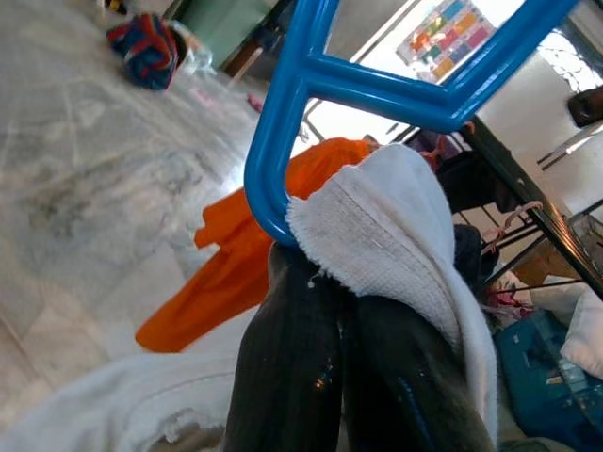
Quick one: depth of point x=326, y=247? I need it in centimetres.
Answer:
Around 7.3 cm.
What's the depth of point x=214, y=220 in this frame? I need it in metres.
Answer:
0.705 m.
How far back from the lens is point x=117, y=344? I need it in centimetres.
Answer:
89.8 cm, roughly.
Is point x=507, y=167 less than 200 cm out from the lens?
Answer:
yep
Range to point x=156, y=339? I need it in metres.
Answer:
It's roughly 0.870 m from the lens.
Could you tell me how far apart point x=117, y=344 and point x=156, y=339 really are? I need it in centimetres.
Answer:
I'd say 11.2 cm.
